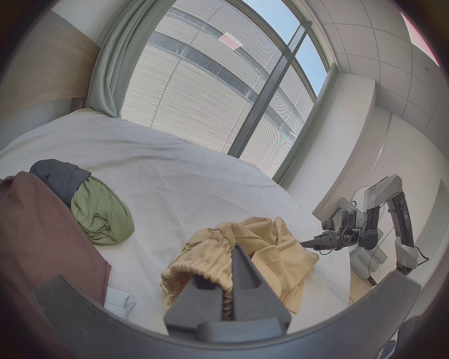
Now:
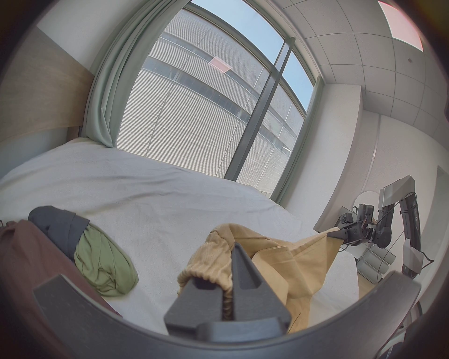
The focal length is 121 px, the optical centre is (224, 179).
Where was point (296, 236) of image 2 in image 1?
[294, 215]
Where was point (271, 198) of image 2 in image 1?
[273, 178]
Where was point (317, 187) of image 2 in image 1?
[319, 175]
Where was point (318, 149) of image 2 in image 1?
[324, 137]
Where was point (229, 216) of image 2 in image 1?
[229, 186]
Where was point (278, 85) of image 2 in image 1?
[290, 67]
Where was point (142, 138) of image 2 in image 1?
[147, 110]
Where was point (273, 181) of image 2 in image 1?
[276, 164]
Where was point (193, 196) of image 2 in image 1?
[195, 165]
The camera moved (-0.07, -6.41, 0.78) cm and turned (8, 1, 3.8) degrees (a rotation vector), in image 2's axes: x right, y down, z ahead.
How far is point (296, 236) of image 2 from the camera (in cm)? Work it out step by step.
Same point in image 1: (294, 215)
Lens distortion: too large to triangulate
Depth by eye: about 63.1 cm
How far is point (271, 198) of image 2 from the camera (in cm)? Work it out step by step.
Same point in image 1: (273, 178)
Lens distortion: small
Corrected for the turn = (273, 178) rotated by (-8, -1, -3.8) degrees = (271, 192)
Disparity in y = 192 - 198 = -6 px, too small to triangulate
Depth by eye: about 197.9 cm
